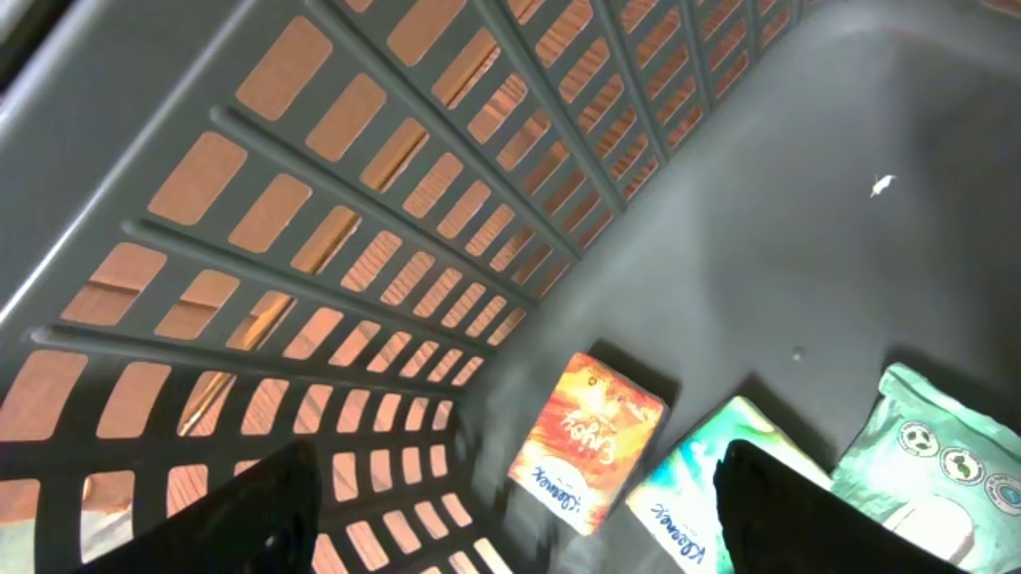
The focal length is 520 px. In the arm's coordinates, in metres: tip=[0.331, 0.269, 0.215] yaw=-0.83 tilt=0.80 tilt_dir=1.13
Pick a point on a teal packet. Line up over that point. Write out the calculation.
Teal packet: pixel (701, 477)
Where the gripper would land: (635, 449)
Gap right in the image ≈ 0.029 m
Gap up in the image ≈ -0.011 m
Image right, in the arm's axes = (cos(yaw), sin(yaw)) = (cos(-0.83), sin(-0.83)) = (0.675, -0.738)
Image up, in the arm's axes = (-sin(yaw), cos(yaw)) = (0.738, 0.675)
Move = gap right × image right + gap up × image up = 0.029 × (0.675, -0.738) + (-0.011) × (0.738, 0.675) = (0.011, -0.029) m
Goal = tip + move = (0.331, 0.269) + (0.011, -0.029) = (0.342, 0.240) m
Distance to move = √(0.011² + (-0.029)²) = 0.031 m
Lined up before the move (within 0.02 m)? 0.031 ≥ 0.02, so no
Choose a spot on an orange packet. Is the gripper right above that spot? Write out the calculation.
Orange packet: pixel (589, 439)
Where the gripper would land: (635, 449)
Gap right in the image ≈ -0.022 m
Gap up in the image ≈ 0.004 m
Image right, in the arm's axes = (cos(yaw), sin(yaw)) = (cos(-0.83), sin(-0.83)) = (0.675, -0.738)
Image up, in the arm's axes = (-sin(yaw), cos(yaw)) = (0.738, 0.675)
Move = gap right × image right + gap up × image up = -0.022 × (0.675, -0.738) + 0.004 × (0.738, 0.675) = (-0.012, 0.019) m
Goal = tip + move = (0.331, 0.269) + (-0.012, 0.019) = (0.319, 0.288) m
Distance to move = √((-0.012)² + 0.019²) = 0.022 m
Lined up (within 0.02 m)? 0.022 ≥ 0.02, so no
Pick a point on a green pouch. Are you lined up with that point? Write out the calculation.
Green pouch: pixel (942, 463)
Where the gripper would land: (635, 449)
Gap right in the image ≈ 0.117 m
Gap up in the image ≈ -0.003 m
Image right, in the arm's axes = (cos(yaw), sin(yaw)) = (cos(-0.83), sin(-0.83)) = (0.675, -0.738)
Image up, in the arm's axes = (-sin(yaw), cos(yaw)) = (0.738, 0.675)
Move = gap right × image right + gap up × image up = 0.117 × (0.675, -0.738) + (-0.003) × (0.738, 0.675) = (0.077, -0.088) m
Goal = tip + move = (0.331, 0.269) + (0.077, -0.088) = (0.408, 0.181) m
Distance to move = √(0.077² + (-0.088)²) = 0.117 m
Lined up (within 0.02 m)? 0.117 ≥ 0.02, so no
